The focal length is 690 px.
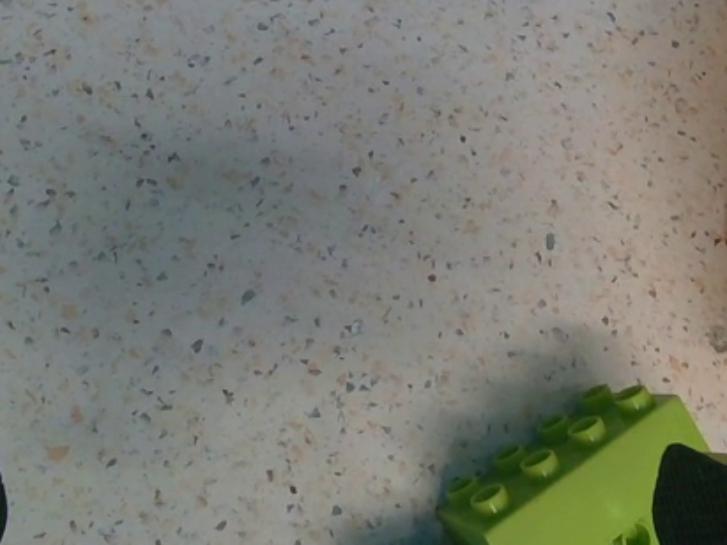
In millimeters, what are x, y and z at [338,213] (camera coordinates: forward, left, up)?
(200, 7, 17)

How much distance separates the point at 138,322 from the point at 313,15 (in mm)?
107

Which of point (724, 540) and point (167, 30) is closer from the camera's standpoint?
point (724, 540)

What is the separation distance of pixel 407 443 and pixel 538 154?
0.10 metres

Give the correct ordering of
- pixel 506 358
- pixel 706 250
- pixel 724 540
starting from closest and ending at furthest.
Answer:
pixel 724 540, pixel 506 358, pixel 706 250

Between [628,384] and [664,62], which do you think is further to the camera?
[664,62]

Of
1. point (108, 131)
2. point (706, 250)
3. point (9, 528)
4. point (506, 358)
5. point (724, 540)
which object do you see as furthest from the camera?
point (706, 250)

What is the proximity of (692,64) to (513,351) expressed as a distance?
0.411ft

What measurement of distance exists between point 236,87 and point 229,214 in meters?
0.04

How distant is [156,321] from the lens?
7.10 inches

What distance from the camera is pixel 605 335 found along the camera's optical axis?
8.52 inches

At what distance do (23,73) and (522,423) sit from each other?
17.2 cm

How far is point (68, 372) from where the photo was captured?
17.2 centimetres

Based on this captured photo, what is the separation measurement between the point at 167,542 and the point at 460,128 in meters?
0.14

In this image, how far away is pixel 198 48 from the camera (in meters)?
0.20

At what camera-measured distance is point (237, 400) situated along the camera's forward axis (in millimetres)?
183

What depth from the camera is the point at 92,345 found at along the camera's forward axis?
0.17 meters

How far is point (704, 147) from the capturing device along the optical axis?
9.41 inches

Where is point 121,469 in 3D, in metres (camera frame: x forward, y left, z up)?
(0.172, 0.061, -0.050)

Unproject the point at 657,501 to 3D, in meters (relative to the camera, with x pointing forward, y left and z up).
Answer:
(0.098, -0.040, -0.031)

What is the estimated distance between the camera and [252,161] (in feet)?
0.64

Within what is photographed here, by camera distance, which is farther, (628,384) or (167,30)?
(628,384)

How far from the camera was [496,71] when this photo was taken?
0.22 m
